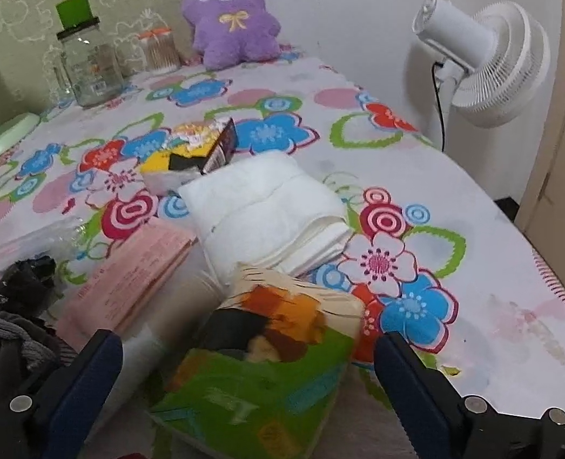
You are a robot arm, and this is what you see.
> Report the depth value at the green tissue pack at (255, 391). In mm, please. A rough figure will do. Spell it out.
Ninety-three millimetres
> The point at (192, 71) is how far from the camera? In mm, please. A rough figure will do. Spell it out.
Four hundred eighty-three millimetres
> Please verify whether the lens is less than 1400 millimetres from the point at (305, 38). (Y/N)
Y
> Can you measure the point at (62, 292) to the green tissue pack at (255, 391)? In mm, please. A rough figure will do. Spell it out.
One hundred forty-six millimetres
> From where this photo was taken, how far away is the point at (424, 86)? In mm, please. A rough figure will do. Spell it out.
Seven hundred twenty-five millimetres
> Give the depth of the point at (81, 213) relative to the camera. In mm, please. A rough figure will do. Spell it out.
Two hundred twenty-five millimetres
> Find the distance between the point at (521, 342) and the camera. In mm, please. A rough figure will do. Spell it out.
One hundred nineteen millimetres
